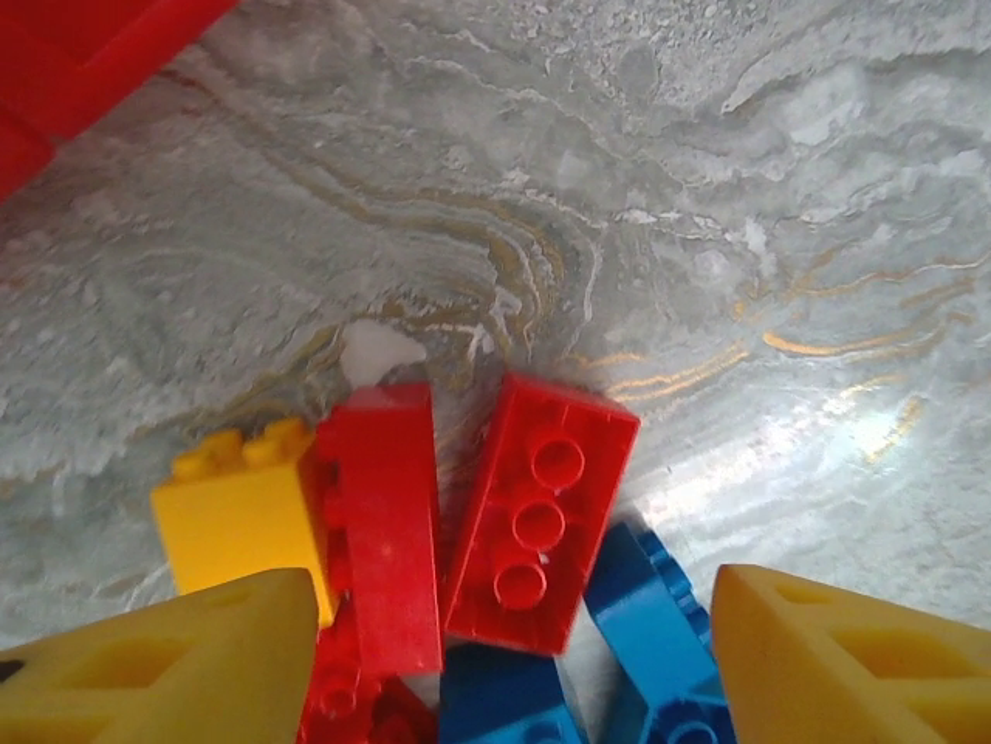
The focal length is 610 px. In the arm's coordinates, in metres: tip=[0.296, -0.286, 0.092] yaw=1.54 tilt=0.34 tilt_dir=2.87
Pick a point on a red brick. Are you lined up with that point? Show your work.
Red brick: at (542, 529)
Where the gripper would land: (493, 492)
Error right in the image ~ 0.011 m
Error up in the image ~ -0.010 m
Image right, in the arm's axes = (cos(yaw), sin(yaw)) = (cos(1.54), sin(1.54)) = (0.031, 1.000)
Image up, in the arm's axes = (-sin(yaw), cos(yaw)) = (-1.000, 0.031)
Move = error right * image right + error up * image up = 0.011 * (0.031, 1.000) + (-0.010) * (-1.000, 0.031) = (0.010, 0.011) m
Goal = tip + move = (0.296, -0.286) + (0.010, 0.011) = (0.306, -0.275) m
Distance to move = sqrt(0.010**2 + 0.011**2) = 0.015 m
Lined up (within 0.02 m)? 0.015 < 0.02, so yes
